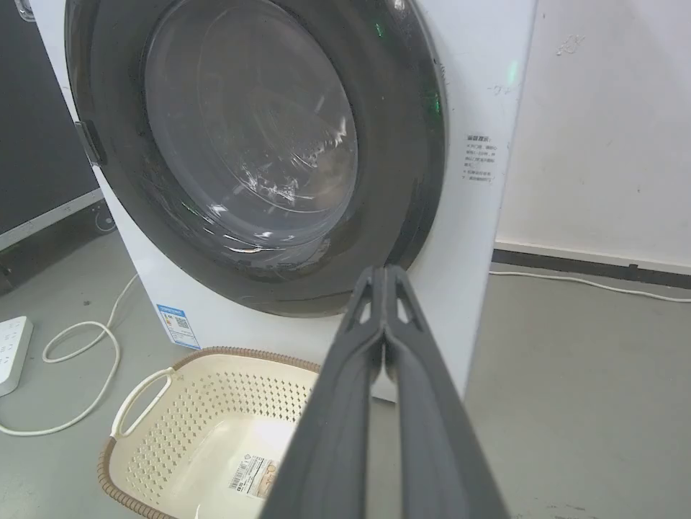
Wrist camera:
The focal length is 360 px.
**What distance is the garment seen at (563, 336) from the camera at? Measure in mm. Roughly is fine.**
No garment in view.

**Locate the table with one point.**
No table visible.

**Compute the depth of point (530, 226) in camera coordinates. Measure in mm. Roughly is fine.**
Approx. 904 millimetres.

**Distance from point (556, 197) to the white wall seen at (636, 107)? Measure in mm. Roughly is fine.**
Approx. 249 millimetres.

